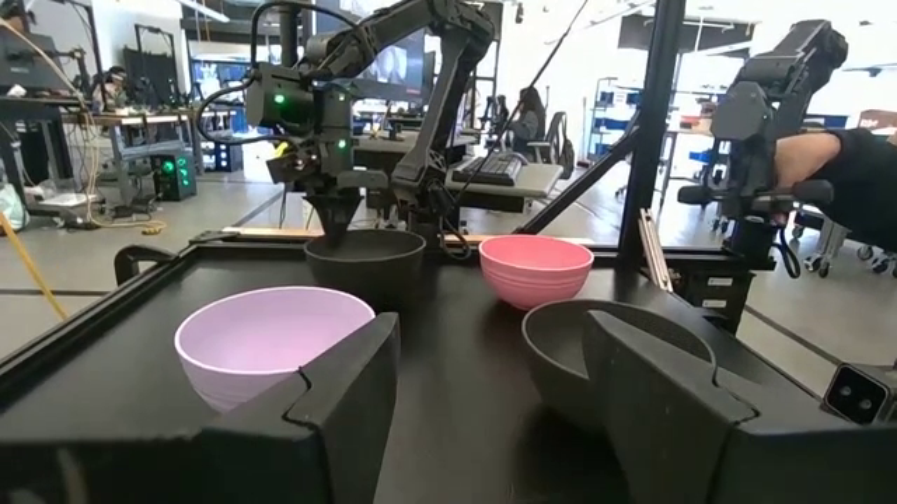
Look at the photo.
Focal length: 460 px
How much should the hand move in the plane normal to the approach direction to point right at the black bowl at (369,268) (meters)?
It's 0.108 meters to the left and 0.138 meters down.

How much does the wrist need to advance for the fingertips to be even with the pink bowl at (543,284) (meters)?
Around 0.404 meters to go.

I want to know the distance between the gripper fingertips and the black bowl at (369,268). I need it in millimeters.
I'd put it at 434 millimeters.

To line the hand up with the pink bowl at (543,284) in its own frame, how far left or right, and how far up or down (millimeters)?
To center the pink bowl at (543,284) on the tool axis, the gripper moves 98 millimeters to the right and 162 millimeters down.

